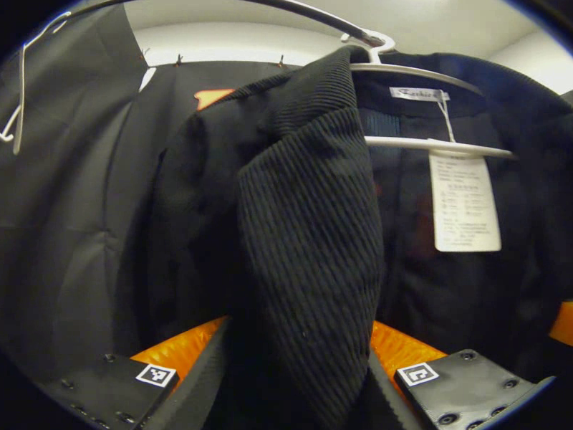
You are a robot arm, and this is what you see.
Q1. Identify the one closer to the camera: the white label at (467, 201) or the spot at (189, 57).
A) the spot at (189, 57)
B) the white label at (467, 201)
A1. B

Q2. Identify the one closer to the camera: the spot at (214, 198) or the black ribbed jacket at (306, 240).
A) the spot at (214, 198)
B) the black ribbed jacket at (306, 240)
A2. B

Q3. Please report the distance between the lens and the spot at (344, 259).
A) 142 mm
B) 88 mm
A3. B

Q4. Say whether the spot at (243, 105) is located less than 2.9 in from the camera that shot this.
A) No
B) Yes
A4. A

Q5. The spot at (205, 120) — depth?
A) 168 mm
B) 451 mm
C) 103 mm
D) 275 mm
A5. A

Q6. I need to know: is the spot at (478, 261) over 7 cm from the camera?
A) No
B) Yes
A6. B

